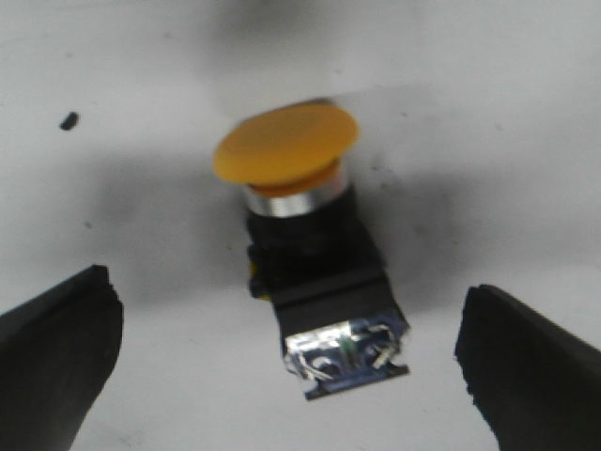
Question: Camera distance of the surface at (504, 389)? Use a full sentence.
Answer: The surface at (504, 389) is at a depth of 8.5 centimetres.

Question: Tell me the distance from the viewpoint to the surface at (205, 203). Use a full sentence.
Answer: The surface at (205, 203) lies at roughly 13.3 centimetres from the camera.

Question: distance camera the surface at (447, 128)
Use a full sentence.
Answer: The surface at (447, 128) has a depth from the camera of 13.3 centimetres.

Question: How far does the camera sit from the surface at (249, 318)? Use a full sentence.
Answer: The camera sees the surface at (249, 318) at a depth of 14.9 centimetres.

Question: Could you check if the surface at (177, 204) is closer to the camera than 30 centimetres?
Answer: yep

Question: Please verify whether the lens is less than 20 centimetres from the surface at (64, 149).
Answer: yep

